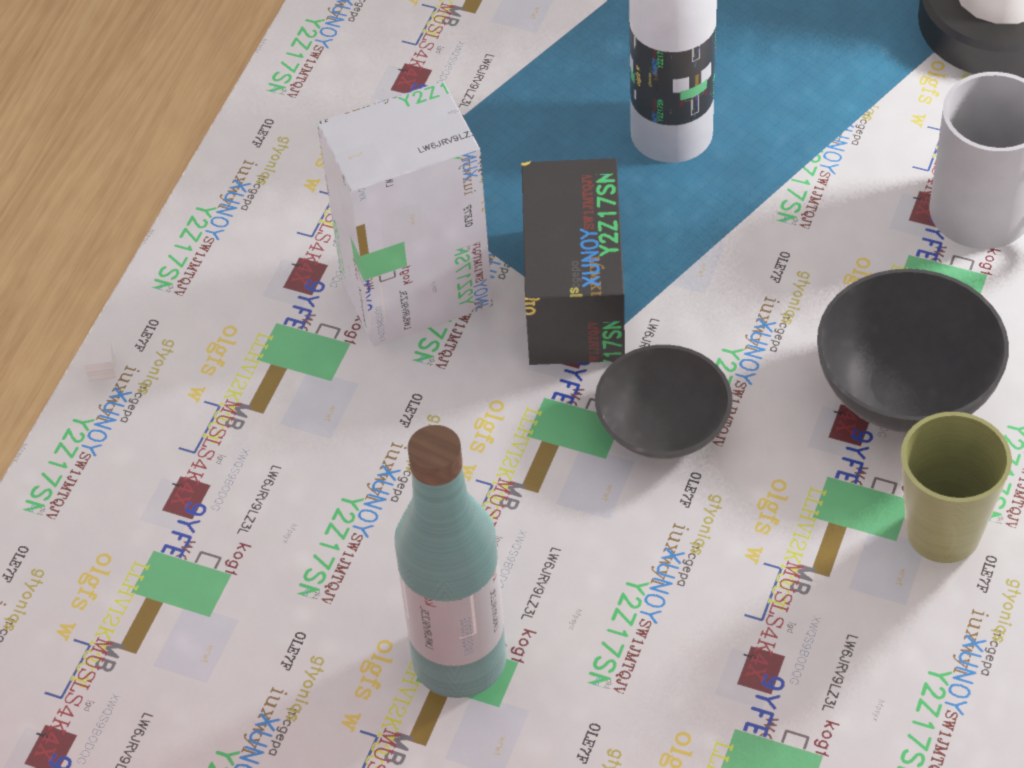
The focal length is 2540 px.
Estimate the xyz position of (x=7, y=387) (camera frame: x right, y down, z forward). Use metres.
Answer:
(-0.545, 0.004, 2.748)

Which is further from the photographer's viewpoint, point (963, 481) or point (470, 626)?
point (963, 481)

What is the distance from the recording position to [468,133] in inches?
64.98

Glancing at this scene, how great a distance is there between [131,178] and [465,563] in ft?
5.046

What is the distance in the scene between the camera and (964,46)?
6.113ft

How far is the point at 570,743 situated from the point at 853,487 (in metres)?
0.264

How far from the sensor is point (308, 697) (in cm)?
159.6

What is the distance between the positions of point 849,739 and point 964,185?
41.0 cm

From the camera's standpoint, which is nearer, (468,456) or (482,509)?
(482,509)

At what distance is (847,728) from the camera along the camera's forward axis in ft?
5.138

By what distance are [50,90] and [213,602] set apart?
1.494 meters

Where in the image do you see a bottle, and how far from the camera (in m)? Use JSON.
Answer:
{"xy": [449, 573], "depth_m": 1.477}

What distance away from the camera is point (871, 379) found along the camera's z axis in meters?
1.718

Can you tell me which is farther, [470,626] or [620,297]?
[620,297]

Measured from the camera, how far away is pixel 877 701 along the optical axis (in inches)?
62.06

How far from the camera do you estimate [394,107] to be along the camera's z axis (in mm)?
1667

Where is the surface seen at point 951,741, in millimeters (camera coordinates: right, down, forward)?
(269, 219, 1558)

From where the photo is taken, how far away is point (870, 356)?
1728mm
